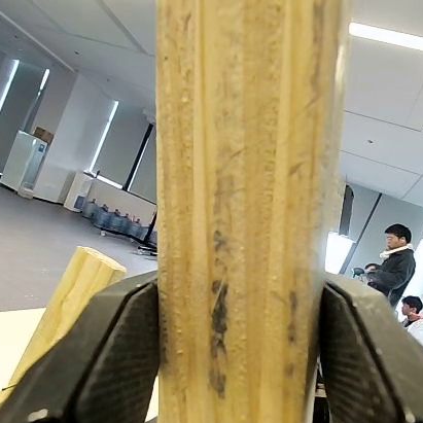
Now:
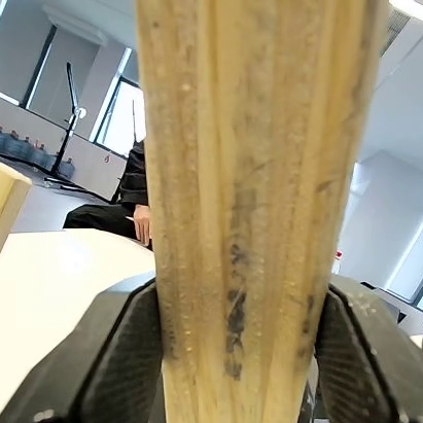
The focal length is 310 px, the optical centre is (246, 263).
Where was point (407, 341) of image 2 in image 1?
on the gripper
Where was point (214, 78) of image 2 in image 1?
moved
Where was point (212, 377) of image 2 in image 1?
moved
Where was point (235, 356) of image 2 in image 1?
moved
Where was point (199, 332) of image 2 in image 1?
moved
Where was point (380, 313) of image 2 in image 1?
on the gripper
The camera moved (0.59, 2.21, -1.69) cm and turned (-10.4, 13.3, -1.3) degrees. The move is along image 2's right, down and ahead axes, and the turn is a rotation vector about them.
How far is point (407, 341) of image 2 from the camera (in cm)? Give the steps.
Same point in image 1: it moves with the camera, so can't triangulate
Depth ≈ 6.3 cm
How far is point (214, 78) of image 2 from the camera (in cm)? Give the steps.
Same point in image 1: it moved, so can't triangulate
Depth ≈ 6.1 cm
